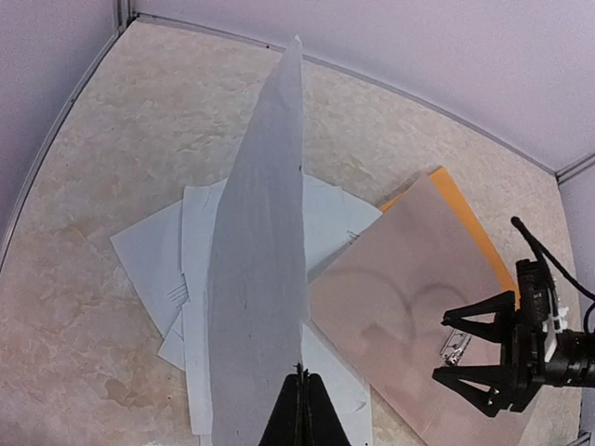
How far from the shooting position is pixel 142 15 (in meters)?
0.486

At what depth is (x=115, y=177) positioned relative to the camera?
14.60 inches

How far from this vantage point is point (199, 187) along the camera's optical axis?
40.0 centimetres

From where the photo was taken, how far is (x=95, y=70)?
1.376ft

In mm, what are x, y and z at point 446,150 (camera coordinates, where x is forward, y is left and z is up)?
(582, -287, 141)

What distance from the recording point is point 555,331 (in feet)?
0.656

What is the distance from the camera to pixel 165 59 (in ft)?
1.512

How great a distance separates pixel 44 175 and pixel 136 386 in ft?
0.952

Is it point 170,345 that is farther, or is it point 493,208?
point 493,208

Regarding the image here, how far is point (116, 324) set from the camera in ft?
1.025

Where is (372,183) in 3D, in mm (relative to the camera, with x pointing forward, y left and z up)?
(490, -113, 61)

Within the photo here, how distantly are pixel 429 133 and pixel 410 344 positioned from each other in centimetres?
39.9

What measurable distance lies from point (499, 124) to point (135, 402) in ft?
2.830

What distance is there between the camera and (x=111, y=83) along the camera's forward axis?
41.6cm

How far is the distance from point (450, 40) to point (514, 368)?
1.763ft

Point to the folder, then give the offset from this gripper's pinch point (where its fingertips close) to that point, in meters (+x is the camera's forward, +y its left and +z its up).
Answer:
(475, 237), offset (0.427, -0.310, 0.027)

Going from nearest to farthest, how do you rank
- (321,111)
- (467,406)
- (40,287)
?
1. (40,287)
2. (467,406)
3. (321,111)

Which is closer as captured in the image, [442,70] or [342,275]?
[342,275]
